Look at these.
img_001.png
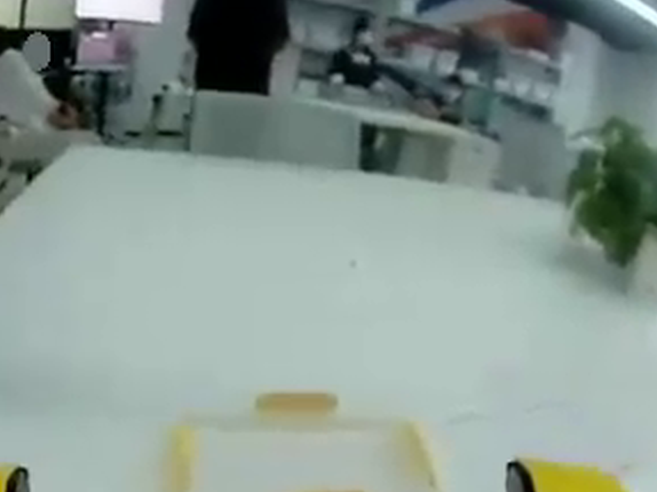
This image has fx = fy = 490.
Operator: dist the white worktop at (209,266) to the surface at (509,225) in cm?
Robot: 73.2
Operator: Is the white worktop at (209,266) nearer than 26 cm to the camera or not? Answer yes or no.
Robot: no
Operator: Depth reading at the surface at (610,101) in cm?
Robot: 533.3
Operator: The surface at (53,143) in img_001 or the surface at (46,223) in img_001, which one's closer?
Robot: surface at (46,223) in img_001
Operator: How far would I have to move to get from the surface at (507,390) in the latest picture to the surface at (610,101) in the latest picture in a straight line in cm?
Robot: 635.1
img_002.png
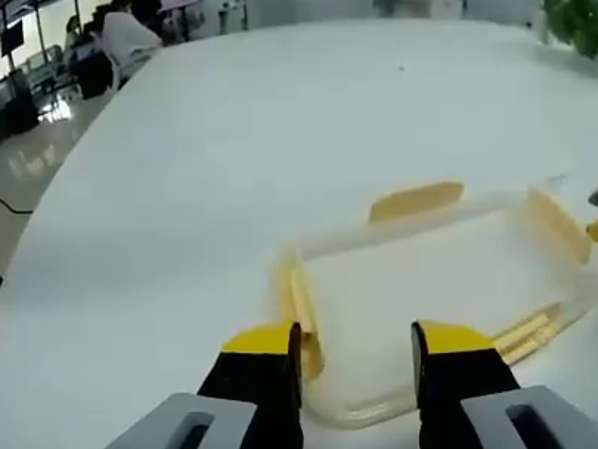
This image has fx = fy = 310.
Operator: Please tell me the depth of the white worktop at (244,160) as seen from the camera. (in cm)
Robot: 27.0
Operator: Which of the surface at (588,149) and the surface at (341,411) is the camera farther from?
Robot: surface at (588,149)
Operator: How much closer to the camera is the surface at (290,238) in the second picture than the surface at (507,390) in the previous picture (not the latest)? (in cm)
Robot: 24.1
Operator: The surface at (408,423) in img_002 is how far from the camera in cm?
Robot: 10.9
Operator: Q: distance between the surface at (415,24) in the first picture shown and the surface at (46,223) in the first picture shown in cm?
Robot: 523.3
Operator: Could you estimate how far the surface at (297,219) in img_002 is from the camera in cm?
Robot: 20.9
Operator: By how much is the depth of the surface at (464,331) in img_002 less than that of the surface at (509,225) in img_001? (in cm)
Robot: 95.7
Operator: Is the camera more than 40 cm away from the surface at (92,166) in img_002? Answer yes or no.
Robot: no
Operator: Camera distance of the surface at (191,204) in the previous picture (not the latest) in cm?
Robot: 77.8
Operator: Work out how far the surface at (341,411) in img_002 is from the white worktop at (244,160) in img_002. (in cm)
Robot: 21.5
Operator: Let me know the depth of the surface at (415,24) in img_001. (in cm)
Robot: 500.0
